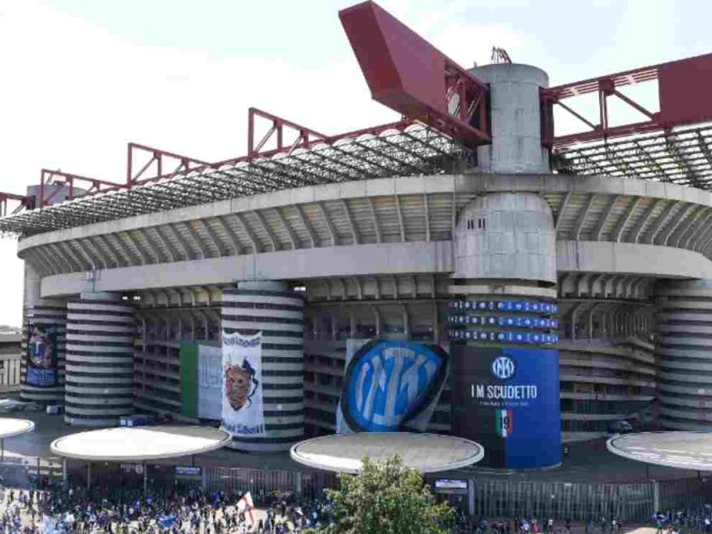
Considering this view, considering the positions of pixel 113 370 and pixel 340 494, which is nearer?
pixel 340 494

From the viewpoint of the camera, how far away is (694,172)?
5035 centimetres

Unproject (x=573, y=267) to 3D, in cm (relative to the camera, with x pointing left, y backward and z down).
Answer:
(-1535, -4716, 3)

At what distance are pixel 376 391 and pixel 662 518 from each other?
21.2 m

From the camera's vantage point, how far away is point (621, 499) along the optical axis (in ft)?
119

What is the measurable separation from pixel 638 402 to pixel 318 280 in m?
31.1

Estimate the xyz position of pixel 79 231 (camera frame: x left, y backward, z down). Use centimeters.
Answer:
(2895, -6860, -374)

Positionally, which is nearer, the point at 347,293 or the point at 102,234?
the point at 347,293

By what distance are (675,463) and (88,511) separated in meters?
33.2

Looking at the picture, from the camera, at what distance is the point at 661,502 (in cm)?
3732

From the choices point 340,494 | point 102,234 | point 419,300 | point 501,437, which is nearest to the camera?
point 340,494

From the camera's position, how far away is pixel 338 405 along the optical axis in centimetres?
5245

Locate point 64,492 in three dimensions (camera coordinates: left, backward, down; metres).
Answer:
(19.26, -43.21, 14.93)

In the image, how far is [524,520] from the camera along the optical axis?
115 feet

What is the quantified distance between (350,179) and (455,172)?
8774 millimetres

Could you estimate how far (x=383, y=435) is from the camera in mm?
46032

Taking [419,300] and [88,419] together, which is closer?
[419,300]

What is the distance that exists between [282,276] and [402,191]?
12.9 m

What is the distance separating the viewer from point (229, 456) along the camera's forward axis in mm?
50551

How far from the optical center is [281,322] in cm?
5261

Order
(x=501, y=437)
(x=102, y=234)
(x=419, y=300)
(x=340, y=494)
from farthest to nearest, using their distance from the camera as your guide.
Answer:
1. (x=102, y=234)
2. (x=419, y=300)
3. (x=501, y=437)
4. (x=340, y=494)

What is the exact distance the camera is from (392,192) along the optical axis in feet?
151

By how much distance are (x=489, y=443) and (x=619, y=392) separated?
69.6 feet
